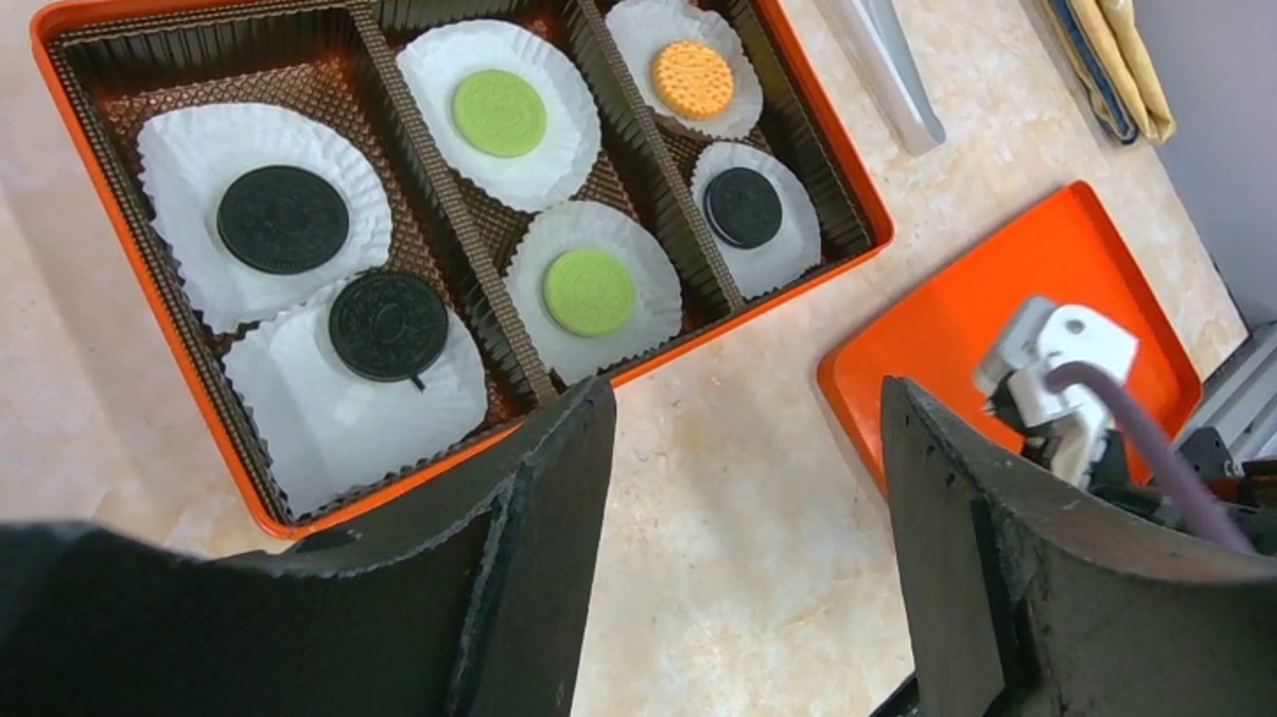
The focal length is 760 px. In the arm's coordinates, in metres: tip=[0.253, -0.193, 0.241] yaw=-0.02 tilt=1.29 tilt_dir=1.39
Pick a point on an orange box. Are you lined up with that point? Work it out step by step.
Orange box: pixel (120, 71)
Going straight down, the gripper lands at: (497, 507)
Error right in the picture ≈ -0.167 m
Error up in the picture ≈ 0.148 m
Picture right, in the arm's axes = (cos(yaw), sin(yaw)) = (cos(-0.02), sin(-0.02)) = (1.000, -0.020)
Picture up, in the arm's axes = (-sin(yaw), cos(yaw)) = (0.020, 1.000)
Move = error right × picture right + error up × picture up = -0.167 × (1.000, -0.020) + 0.148 × (0.020, 1.000) = (-0.164, 0.151) m
Goal = tip + move = (0.253, -0.193) + (-0.164, 0.151) = (0.089, -0.042) m
Length of the move = √((-0.164)² + 0.151²) = 0.223 m
Lined up (within 0.02 m)? 0.223 ≥ 0.02, so no
